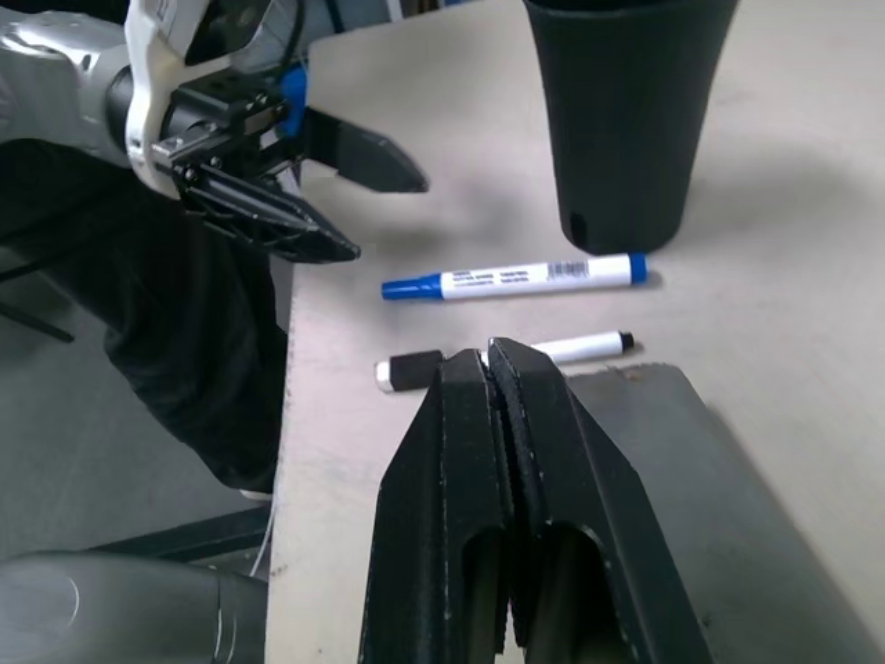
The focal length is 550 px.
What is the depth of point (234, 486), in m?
0.91
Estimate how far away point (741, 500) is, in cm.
15.4
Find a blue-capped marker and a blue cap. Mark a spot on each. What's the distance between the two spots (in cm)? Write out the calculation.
Blue-capped marker: at (628, 269), depth ~ 25.6 cm
Blue cap: at (425, 287), depth ~ 27.8 cm
Difference across the image ~ 9.6 cm
Depth difference = 27.8 - 25.6 = 2.2 cm
Straight-line distance = sqrt(difference across the image**2 + depth difference**2) = sqrt(9.6**2 + 2.2**2) = 9.8 cm
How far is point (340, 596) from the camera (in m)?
0.19
